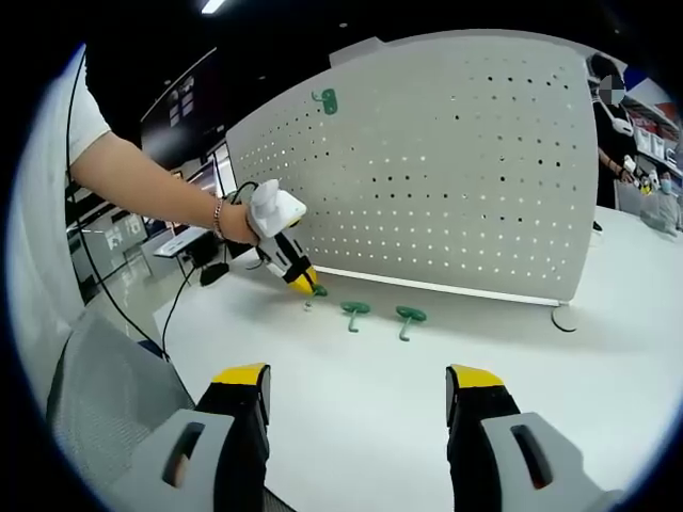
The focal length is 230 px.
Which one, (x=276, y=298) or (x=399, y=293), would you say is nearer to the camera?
(x=399, y=293)

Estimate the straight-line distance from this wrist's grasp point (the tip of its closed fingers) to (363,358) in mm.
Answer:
142

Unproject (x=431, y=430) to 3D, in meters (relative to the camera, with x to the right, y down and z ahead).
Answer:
(0.071, 0.155, 0.157)

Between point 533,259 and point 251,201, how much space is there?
15.94 inches

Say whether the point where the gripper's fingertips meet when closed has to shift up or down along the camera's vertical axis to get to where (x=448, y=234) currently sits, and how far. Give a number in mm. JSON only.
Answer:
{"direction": "up", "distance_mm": 96}

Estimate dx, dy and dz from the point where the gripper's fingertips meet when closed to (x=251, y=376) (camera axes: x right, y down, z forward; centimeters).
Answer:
(-6.0, -0.2, -3.9)

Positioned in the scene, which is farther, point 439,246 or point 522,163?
point 439,246

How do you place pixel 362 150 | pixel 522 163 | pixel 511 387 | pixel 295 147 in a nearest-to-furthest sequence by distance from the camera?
1. pixel 511 387
2. pixel 522 163
3. pixel 362 150
4. pixel 295 147

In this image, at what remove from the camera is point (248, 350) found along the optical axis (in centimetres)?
29.4

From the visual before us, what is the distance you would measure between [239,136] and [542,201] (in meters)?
0.592

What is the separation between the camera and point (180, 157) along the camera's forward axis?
60.9cm

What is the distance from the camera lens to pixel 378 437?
0.532 feet

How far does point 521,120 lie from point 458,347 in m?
0.285

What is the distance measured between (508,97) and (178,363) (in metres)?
0.611

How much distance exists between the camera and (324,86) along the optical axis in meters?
0.271

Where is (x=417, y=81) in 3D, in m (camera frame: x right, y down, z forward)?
(0.080, -0.229, 0.209)

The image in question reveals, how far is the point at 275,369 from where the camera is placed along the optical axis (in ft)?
0.843

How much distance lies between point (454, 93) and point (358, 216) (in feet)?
0.788

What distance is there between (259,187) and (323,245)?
0.611 ft

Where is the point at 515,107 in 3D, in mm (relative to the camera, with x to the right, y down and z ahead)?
(187, -181, 163)

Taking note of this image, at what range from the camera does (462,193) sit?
25.8 cm

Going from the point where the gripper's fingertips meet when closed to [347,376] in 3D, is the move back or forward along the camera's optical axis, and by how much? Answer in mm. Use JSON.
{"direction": "forward", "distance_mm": 109}

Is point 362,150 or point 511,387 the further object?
point 362,150

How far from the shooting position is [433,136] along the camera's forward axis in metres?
0.240

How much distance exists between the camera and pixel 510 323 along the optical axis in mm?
244

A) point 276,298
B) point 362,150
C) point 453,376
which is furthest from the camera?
point 276,298

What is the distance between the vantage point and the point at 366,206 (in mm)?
347
